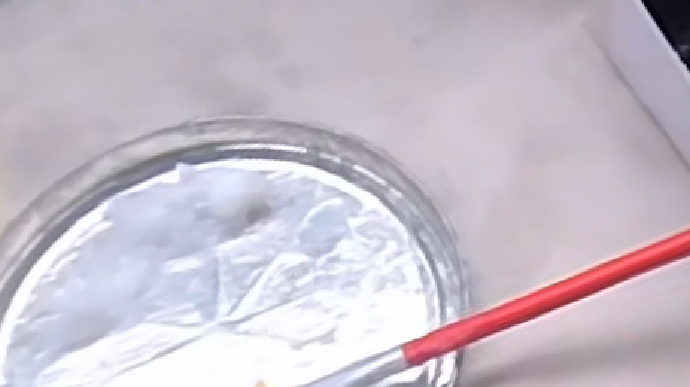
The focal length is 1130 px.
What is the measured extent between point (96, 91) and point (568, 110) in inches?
5.70

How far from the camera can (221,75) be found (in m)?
0.36

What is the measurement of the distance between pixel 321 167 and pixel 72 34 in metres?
0.10

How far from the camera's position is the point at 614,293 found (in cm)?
29.5

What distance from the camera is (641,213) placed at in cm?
30.3

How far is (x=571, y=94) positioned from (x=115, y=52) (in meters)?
0.14

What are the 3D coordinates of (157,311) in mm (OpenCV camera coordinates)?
(-49, 31, 311)

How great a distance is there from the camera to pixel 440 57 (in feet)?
1.16

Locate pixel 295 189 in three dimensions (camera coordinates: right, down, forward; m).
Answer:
(-0.013, -0.001, 0.328)

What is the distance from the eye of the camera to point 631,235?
11.79 inches

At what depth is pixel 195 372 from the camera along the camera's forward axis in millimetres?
298

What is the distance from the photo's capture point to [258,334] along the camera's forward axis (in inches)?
11.87

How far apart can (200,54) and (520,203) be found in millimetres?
114

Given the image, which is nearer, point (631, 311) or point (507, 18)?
point (631, 311)

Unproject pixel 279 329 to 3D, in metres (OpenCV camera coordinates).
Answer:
(-0.016, 0.036, 0.302)

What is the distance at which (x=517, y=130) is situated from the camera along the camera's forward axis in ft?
1.09

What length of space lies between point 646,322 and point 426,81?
10.5cm

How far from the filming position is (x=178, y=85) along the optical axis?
35.7 cm

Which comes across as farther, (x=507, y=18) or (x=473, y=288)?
(x=507, y=18)

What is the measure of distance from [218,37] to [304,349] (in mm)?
117
